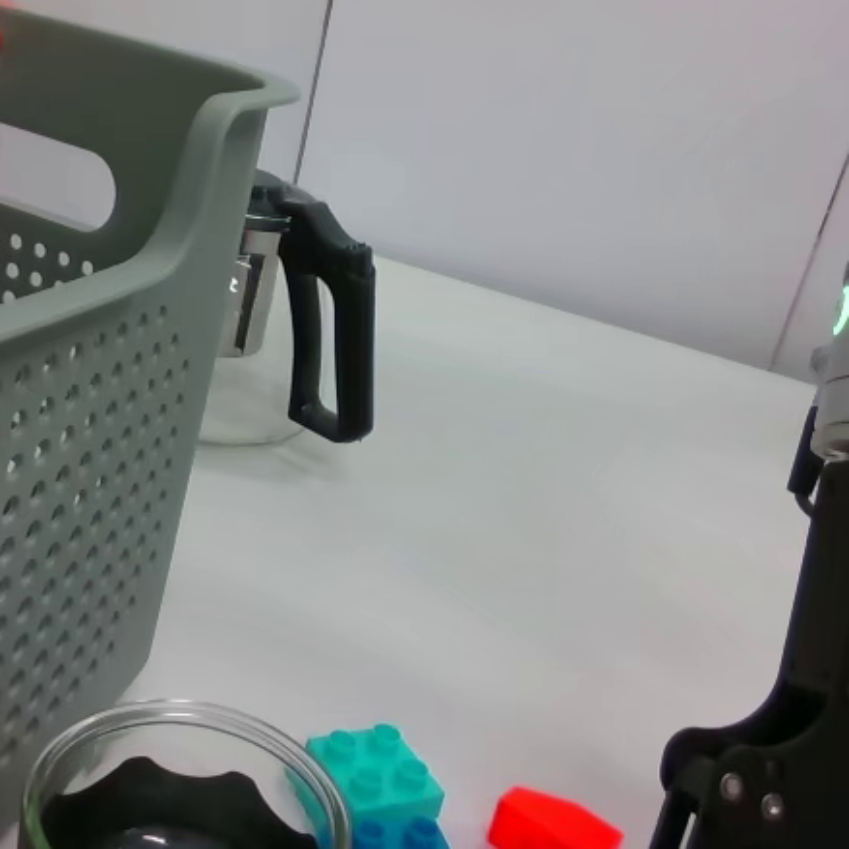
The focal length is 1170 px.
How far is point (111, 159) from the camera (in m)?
0.378
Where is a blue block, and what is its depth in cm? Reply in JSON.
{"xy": [387, 784], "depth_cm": 35.0}
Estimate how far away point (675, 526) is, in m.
0.583
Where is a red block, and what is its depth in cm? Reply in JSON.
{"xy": [532, 822], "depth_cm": 34.0}
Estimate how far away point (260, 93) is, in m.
0.300
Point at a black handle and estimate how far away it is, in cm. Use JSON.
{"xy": [318, 252], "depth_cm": 52.8}
